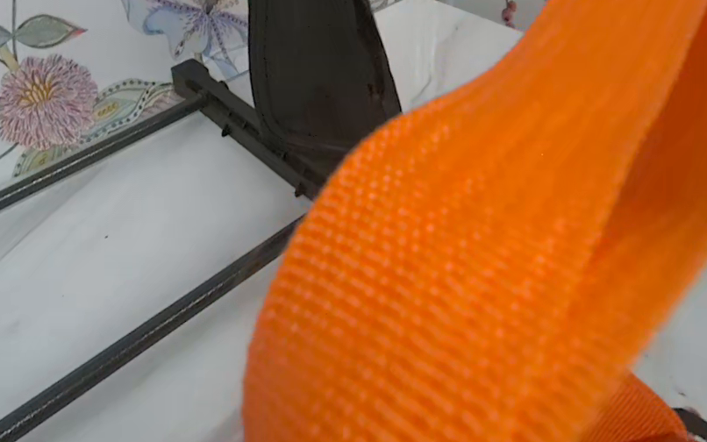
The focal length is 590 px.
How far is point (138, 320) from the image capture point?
1.207ft

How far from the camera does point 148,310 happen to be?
374 millimetres

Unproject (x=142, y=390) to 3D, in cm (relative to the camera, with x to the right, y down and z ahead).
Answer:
(-11.8, 8.6, 33.4)

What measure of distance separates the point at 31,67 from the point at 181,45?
146mm

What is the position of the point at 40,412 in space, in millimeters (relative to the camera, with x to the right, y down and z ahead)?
(-168, 94, 318)

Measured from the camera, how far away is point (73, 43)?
48.7cm

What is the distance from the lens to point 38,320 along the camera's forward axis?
0.368 m

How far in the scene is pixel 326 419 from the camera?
0.227ft

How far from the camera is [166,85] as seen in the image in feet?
1.873

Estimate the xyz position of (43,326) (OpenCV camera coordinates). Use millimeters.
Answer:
(-194, 60, 364)

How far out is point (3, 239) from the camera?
0.415m

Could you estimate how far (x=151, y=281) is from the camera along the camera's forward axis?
388mm

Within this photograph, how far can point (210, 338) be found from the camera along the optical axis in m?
0.358
